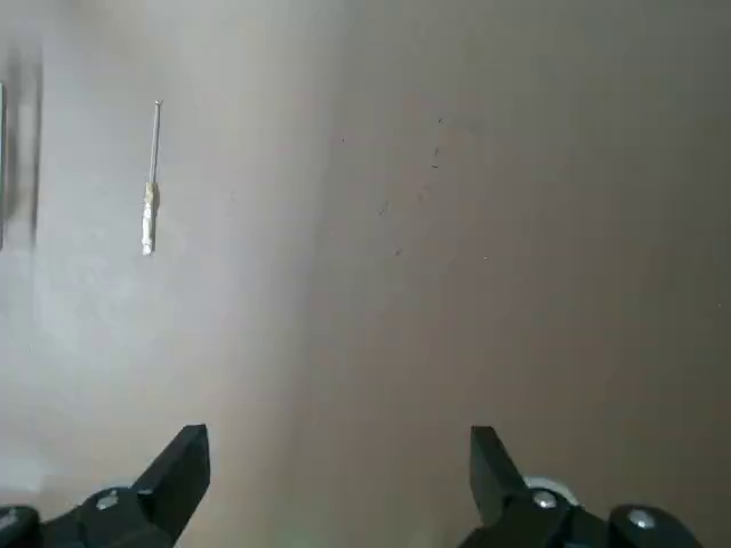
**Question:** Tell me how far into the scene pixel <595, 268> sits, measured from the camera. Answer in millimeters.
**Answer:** 569 millimeters

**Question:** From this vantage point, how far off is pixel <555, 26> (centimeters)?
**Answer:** 53.1 centimeters

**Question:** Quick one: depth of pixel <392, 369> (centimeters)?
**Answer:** 59.7 centimeters

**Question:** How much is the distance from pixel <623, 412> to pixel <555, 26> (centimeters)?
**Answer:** 50.5 centimeters

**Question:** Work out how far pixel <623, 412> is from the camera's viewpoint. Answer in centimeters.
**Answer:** 59.4 centimeters

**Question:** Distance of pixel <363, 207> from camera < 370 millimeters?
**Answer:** no

